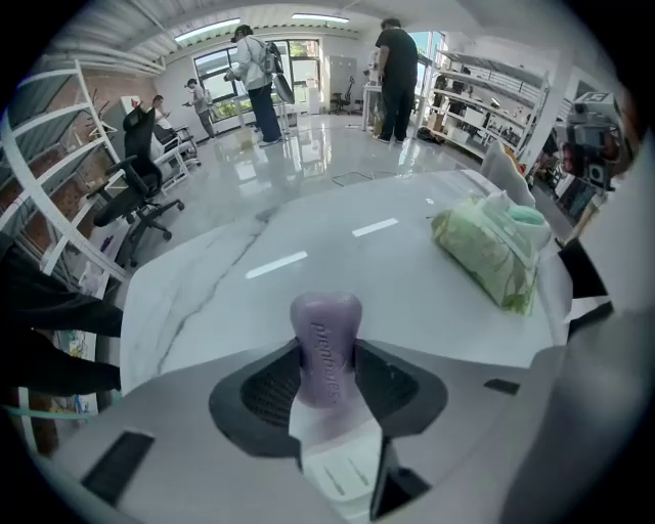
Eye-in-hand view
In three-dimensional space, how far apart are the purple soap bar @ [325, 344] and the surface at [403, 159] in cm? Use a full sentence.
=> The straight-line distance between the purple soap bar @ [325, 344] and the surface at [403, 159] is 200.4 cm.
I'm wondering how far the surface at [326, 208] is from the surface at [270, 221]. Measure in cm. Use a full sentence.
=> The surface at [270, 221] and the surface at [326, 208] are 9.1 cm apart.
Distance from the surface at [432, 288] to the surface at [428, 194] in cm? Use a full sentence.
=> The distance separating the surface at [428, 194] and the surface at [432, 288] is roughly 21.7 cm.
How far from the camera would you say the purple soap bar @ [325, 344] is in cm? Use a full sentence.
=> Measured from the camera, the purple soap bar @ [325, 344] is 8.9 cm away.
The surface at [428, 194] or the surface at [432, 288]: which one is nearer the camera? Use a full sentence.
=> For the surface at [428, 194] versus the surface at [432, 288], closer to the camera is the surface at [432, 288].
Estimate how far the surface at [331, 382] lies from the surface at [437, 235] in the physical scene. Measure in cm. Use a full sentence.
=> From the surface at [437, 235] to the surface at [331, 382] it is 21.8 cm.
